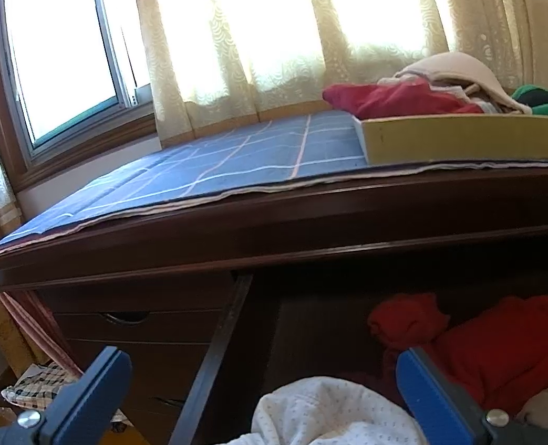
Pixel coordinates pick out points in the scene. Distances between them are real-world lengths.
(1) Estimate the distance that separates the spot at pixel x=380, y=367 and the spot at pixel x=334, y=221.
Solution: 12.3 cm.
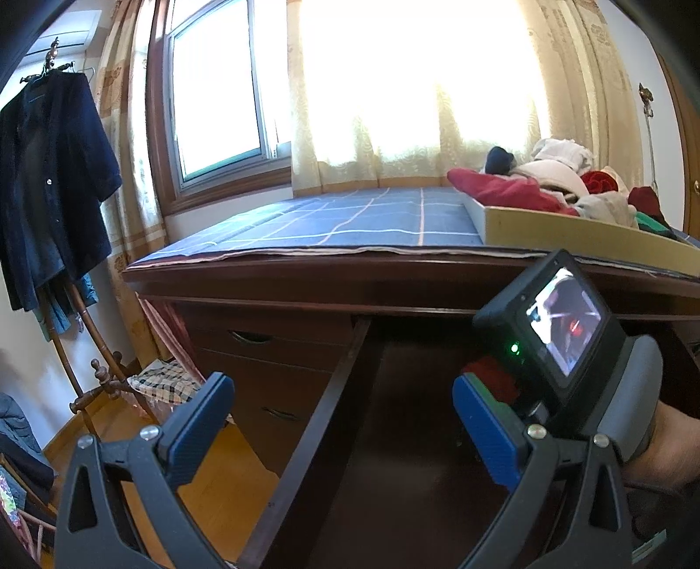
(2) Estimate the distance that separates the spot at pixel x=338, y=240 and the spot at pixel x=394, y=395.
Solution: 16.2 cm.
